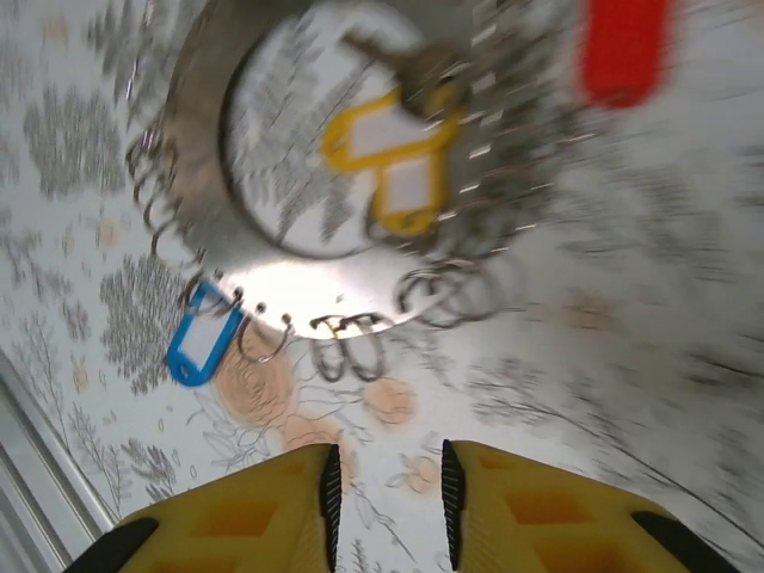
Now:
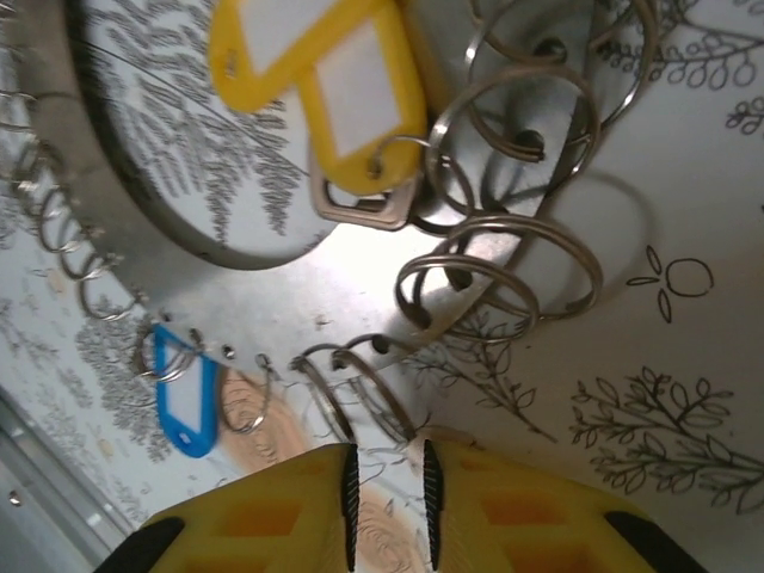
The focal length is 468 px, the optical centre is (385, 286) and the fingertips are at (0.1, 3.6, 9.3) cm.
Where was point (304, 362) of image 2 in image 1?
[318, 323]
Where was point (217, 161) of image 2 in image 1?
[301, 190]
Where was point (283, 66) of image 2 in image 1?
[370, 159]
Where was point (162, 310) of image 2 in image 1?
[217, 270]
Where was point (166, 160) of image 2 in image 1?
[259, 179]
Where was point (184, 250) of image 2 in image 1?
[257, 236]
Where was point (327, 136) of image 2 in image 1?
[385, 199]
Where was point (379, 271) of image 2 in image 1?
[385, 276]
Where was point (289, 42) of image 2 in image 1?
[379, 149]
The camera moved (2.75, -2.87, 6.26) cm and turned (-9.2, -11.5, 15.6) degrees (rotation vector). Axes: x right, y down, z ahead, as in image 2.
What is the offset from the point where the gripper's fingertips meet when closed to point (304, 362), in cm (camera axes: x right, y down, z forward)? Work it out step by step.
Match in image 1: (318, 323)
Lens distortion: small
Without the rotation = (318, 323) rotated by (9.2, 11.5, -15.6) degrees = (414, 252)
Disparity in x = 414 - 304 = 110 px
Pixels from centre = 414 - 385 = 29 px
Depth = (focal length · move right - pixels from centre · move ahead) / disparity = (468 · 2.75 - 29 · 6.26) / 110 = (1287 - 181.54) / 110 = 1105.46 / 110 = 10.0 cm
Right of the camera = (x - centre x) · depth / focal length = (304 - 385) · 10.0 / 468 = -1.7 cm
Down from the camera = (y - centre y) · depth / focal length = (362 - 286) · 10.0 / 468 = 1.6 cm
From the fingertips = (right, down, depth) - fingertips = (-1.7, 1.6, 10.0) - (0.1, 3.6, 9.3) = (-1.8, -2.0, 0.7) cm
Is that point where the fingertips would close? no
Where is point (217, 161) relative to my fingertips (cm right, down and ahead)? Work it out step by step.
Match in image 1: (301, 190)
Lens distortion: small
Without the rotation = (301, 190) rotated by (9.2, 11.5, -15.6) degrees = (360, 126)
Disparity in x = 360 - 217 = 143 px
Pixels from centre = 360 - 385 = -25 px
Depth = (focal length · move right - pixels from centre · move ahead) / disparity = (468 · 2.75 - (-25) · 6.26) / 143 = (1287 - (-156.5)) / 143 = 1443.5 / 143 = 10.1 cm
Right of the camera = (x - centre x) · depth / focal length = (217 - 385) · 10.1 / 468 = -3.6 cm
Down from the camera = (y - centre y) · depth / focal length = (161 - 286) · 10.1 / 468 = -2.7 cm
From the fingertips = (right, down, depth) - fingertips = (-3.6, -2.7, 10.1) - (0.1, 3.6, 9.3) = (-3.7, -6.3, 0.8) cm
Is that point where the fingertips would close? no
